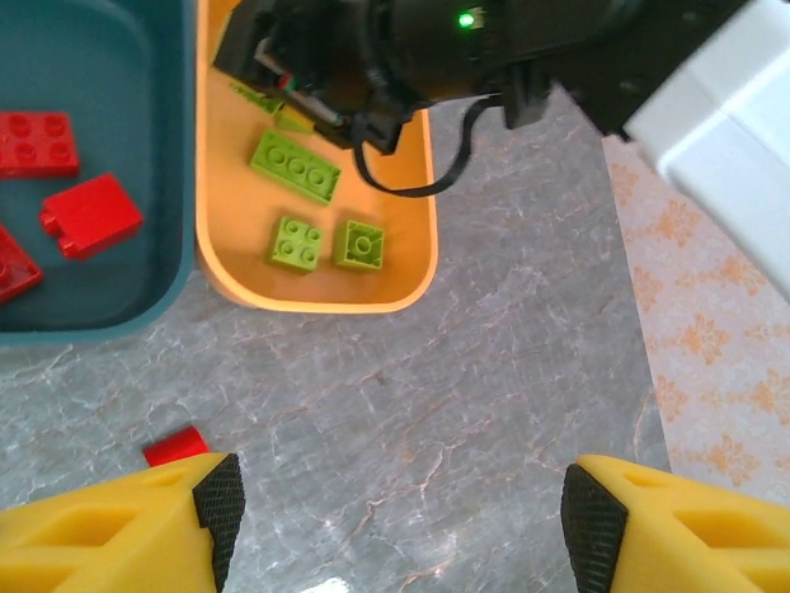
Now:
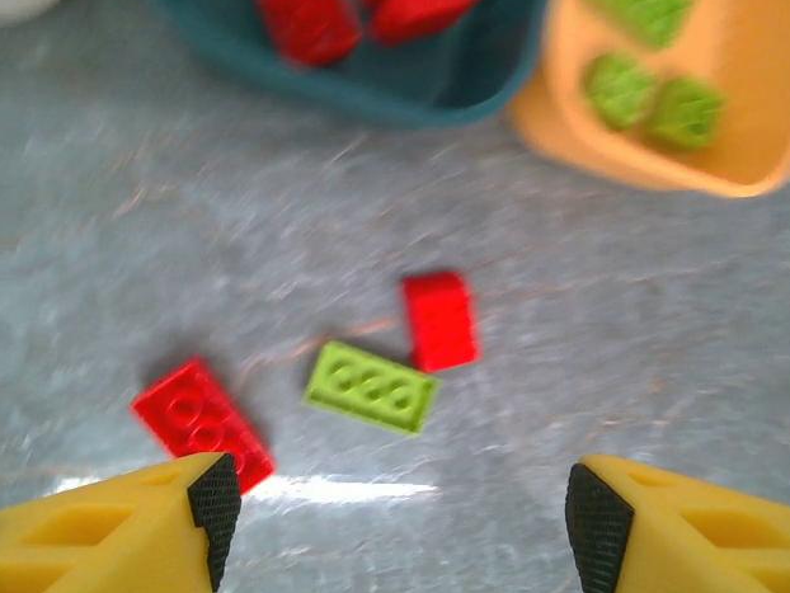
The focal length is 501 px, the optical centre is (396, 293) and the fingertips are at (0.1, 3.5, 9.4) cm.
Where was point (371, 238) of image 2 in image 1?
[104, 423]
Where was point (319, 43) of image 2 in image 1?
out of view
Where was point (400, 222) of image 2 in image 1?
[130, 401]
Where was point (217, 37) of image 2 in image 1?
out of view
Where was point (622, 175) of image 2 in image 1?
[314, 312]
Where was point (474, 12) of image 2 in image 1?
[151, 222]
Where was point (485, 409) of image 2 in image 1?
[256, 535]
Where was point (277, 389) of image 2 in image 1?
out of view
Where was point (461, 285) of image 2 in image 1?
[205, 435]
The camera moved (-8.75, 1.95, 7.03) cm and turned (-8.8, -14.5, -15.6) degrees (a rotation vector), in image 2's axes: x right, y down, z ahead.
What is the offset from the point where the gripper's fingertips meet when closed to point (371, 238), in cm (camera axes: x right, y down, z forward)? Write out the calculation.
Same point in image 1: (104, 423)
Lens distortion: small
Corrected for the turn = (104, 423) rotated by (8.8, 14.5, 15.6) degrees = (246, 278)
Parallax in x = 246 - 371 = -125 px
Pixels from centre = 246 - 396 = -150 px
Depth = (focal length * move right - pixels from centre * move ahead) / parallax = (501 * (-8.75) - (-150) * 7.03) / (-125) = (-4383.75 - (-1054.5)) / (-125) = -3329.25 / (-125) = 26.6 cm
Right of the camera = (x - centre x) * depth / focal length = (371 - 396) * 26.6 / 501 = -1.3 cm
Down from the camera = (y - centre y) * depth / focal length = (238 - 293) * 26.6 / 501 = -2.9 cm
From the fingertips = (right, down, depth) - fingertips = (-1.3, -2.9, 26.6) - (0.1, 3.5, 9.4) = (-1.4, -6.4, 17.2) cm
Between the fingers? no
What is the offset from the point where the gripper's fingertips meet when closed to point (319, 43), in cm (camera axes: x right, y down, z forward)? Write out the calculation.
Same point in image 1: out of view, so can't triangulate
Depth by eye ~ 22.1 cm
Right of the camera = (x - centre x) * depth / focal length = (319 - 396) * 22.1 / 501 = -3.4 cm
Down from the camera = (y - centre y) * depth / focal length = (43 - 293) * 22.1 / 501 = -11.0 cm
From the fingertips = (right, down, depth) - fingertips = (-3.4, -11.0, 22.1) - (0.1, 3.5, 9.4) = (-3.5, -14.5, 12.7) cm
Between the fingers? no
